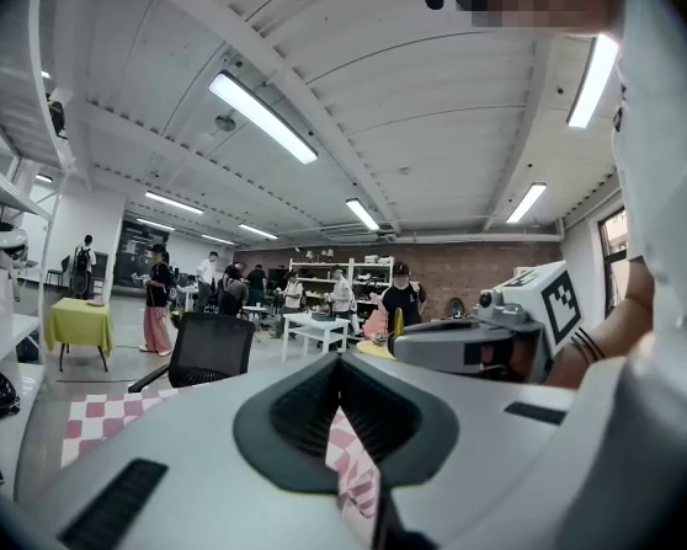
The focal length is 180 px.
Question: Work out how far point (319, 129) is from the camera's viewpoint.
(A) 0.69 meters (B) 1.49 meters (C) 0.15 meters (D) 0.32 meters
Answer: B

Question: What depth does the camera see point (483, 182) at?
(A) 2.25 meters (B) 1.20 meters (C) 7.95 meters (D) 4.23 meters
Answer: A

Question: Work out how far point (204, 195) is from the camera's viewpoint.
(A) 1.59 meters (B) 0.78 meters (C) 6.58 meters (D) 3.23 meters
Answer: D

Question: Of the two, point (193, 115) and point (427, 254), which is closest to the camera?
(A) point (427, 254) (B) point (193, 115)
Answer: B

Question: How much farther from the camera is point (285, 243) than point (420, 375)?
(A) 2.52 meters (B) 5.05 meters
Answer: B

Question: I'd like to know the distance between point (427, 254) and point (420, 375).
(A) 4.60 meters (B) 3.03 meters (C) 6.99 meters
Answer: A

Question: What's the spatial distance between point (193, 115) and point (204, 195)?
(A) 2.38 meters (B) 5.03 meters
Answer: A

